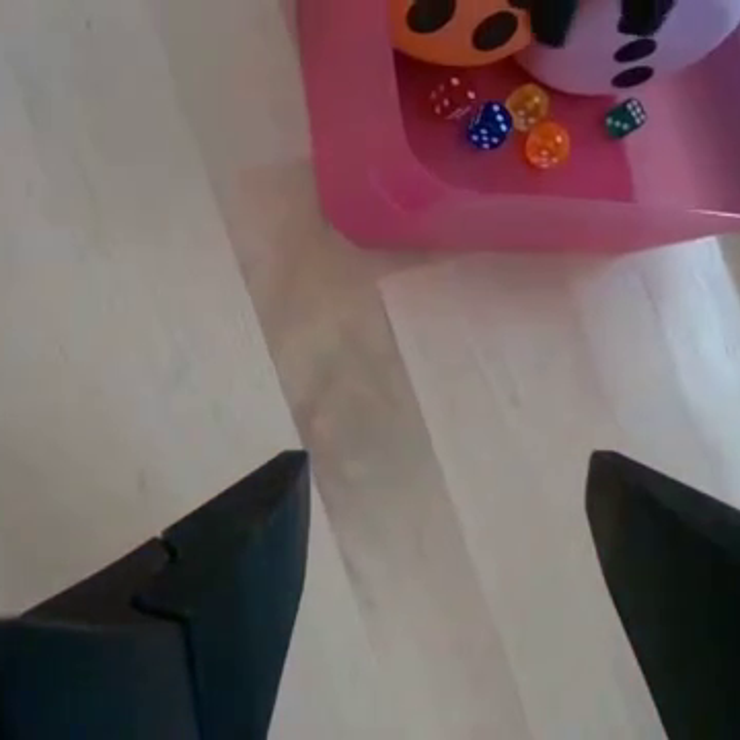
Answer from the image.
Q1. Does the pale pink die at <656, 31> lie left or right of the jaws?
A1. My answer: right.

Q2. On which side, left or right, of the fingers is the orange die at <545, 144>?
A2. From what I can see, right.

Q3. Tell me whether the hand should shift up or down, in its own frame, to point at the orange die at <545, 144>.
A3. It's up in the gripper's frame.

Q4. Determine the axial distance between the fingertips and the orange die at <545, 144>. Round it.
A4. Around 21 cm forward.

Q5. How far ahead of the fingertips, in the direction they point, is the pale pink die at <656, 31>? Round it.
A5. 18 cm in the pointing direction.

